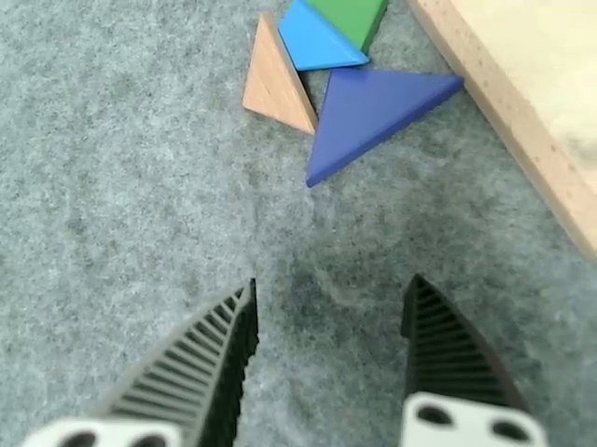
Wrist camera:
Between pixel [538, 79] and pixel [249, 15], the one lying at greater depth is pixel [249, 15].
From where the picture was taken, the tan triangle near [275, 83] is about 14.6 cm away.
From the camera's viewpoint, the farther of the purple triangle near [373, 106] and pixel [97, 95] is pixel [97, 95].
